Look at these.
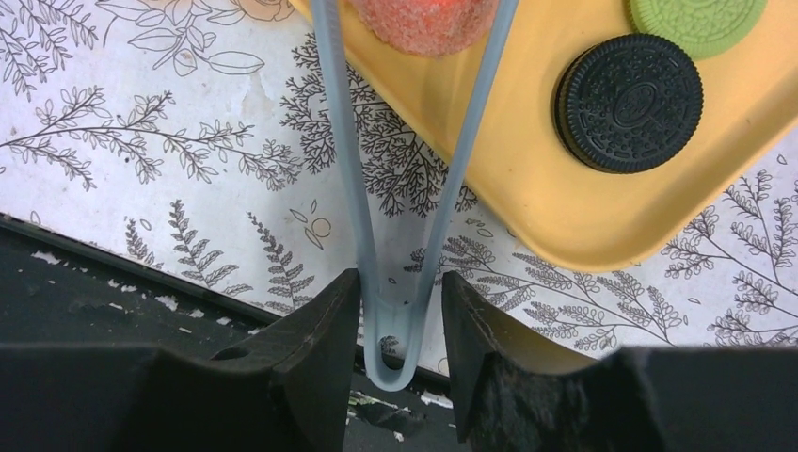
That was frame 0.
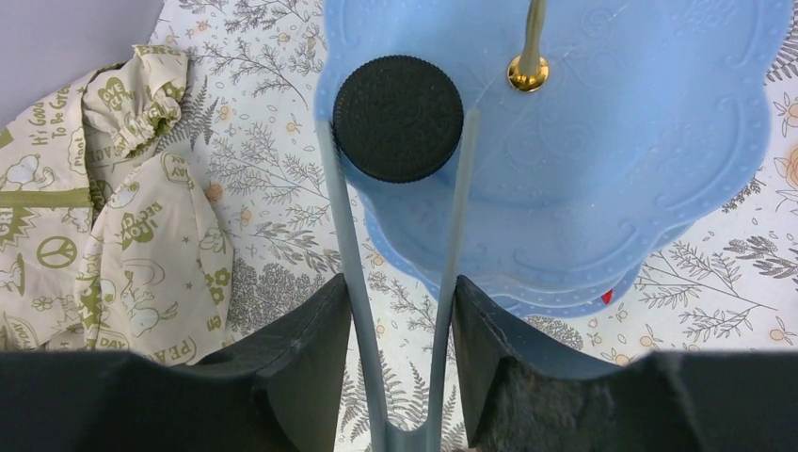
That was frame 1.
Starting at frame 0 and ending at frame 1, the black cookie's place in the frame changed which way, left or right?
left
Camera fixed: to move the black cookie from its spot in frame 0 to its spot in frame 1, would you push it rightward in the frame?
no
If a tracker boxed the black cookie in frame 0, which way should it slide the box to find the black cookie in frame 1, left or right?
left
